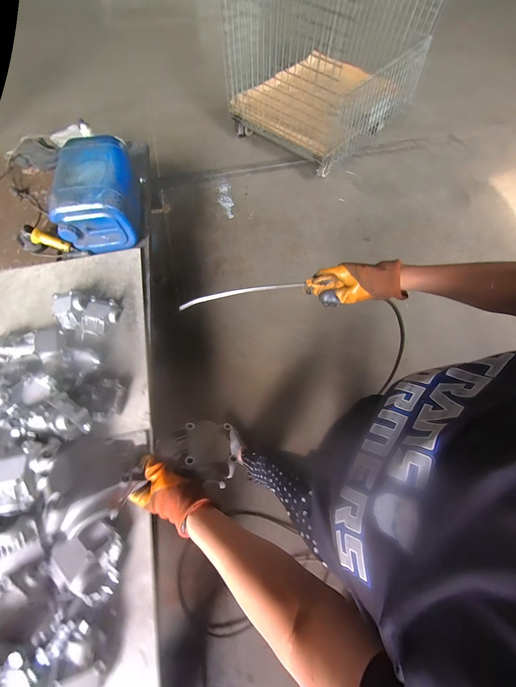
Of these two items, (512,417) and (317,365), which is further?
(317,365)

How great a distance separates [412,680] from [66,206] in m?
1.304

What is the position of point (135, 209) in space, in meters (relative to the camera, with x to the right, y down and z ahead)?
(-0.539, -0.589, 1.057)

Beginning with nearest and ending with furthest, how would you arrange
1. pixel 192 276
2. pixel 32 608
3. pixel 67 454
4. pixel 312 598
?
1. pixel 312 598
2. pixel 67 454
3. pixel 32 608
4. pixel 192 276

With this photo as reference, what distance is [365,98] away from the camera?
1.621 metres

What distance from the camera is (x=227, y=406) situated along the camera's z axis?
1396mm

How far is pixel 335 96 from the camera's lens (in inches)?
56.82

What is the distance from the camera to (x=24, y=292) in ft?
3.309

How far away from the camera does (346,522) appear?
20.8 centimetres

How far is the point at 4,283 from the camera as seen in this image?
101.8 centimetres

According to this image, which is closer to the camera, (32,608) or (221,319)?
(32,608)

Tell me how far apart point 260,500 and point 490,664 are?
112.4 cm

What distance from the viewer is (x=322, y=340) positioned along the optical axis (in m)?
1.400

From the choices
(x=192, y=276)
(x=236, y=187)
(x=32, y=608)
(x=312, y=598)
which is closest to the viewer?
(x=312, y=598)

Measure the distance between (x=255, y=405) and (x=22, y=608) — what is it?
1049mm

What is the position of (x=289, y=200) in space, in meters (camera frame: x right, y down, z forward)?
(0.240, -1.085, 1.820)

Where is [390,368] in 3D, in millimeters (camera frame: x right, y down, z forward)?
(717, 137, 1306)

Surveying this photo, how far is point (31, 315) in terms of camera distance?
3.186 ft

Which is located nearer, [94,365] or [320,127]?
[94,365]

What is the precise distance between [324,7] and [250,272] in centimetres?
130.5

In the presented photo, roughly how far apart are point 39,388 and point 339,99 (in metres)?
2.140

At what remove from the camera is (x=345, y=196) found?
1.917 m

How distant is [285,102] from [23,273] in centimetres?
193.8
